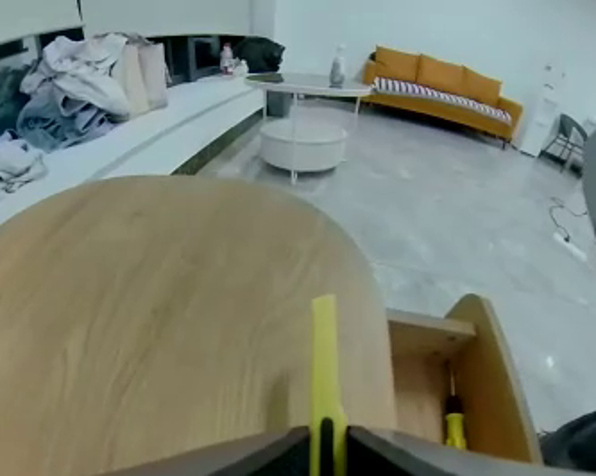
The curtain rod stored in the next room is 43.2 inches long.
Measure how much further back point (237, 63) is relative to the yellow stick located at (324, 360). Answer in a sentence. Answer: The camera's distance to point (237, 63) is greater than its distance to the yellow stick located at (324, 360) by 1.678 m.
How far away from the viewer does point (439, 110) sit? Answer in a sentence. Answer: In camera coordinates, point (439, 110) has a depth of 2.624 m.
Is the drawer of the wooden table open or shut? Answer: Open
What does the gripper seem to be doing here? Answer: It seems to be holding a yellow strip near a wooden table and its drawer, perhaps to put it away.
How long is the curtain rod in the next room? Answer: 43.2 inches
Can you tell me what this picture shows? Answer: A bright room with a wooden table in front, a yellow strip at the gripper, a white round side table, a pile of clothes on a ledge, and an orange sofa against the far wall.
